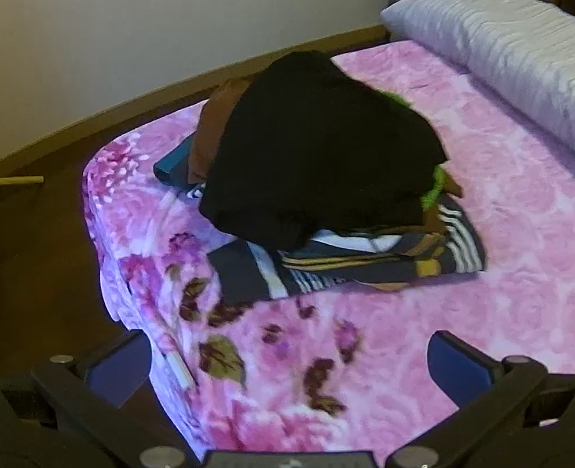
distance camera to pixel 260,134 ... 520 millimeters
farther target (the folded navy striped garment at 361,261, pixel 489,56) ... pixel 489,56
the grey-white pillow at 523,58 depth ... 725 millimeters
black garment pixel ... 320,157
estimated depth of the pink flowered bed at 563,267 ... 476 millimeters
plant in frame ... no
